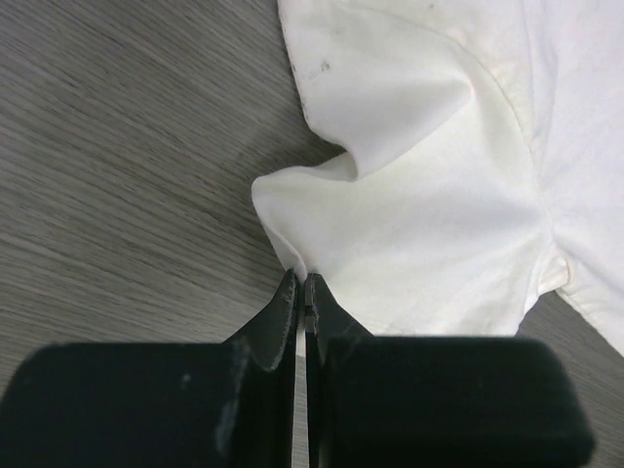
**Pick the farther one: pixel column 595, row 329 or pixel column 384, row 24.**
Pixel column 595, row 329

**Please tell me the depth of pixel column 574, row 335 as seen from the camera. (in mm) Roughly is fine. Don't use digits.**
Two hundred sixty-four millimetres

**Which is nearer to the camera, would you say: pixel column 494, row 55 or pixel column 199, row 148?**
Pixel column 199, row 148

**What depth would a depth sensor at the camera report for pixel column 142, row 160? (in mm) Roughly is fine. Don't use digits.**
One hundred forty-three millimetres

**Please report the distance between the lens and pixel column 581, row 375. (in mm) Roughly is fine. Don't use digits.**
Two hundred eighty-three millimetres

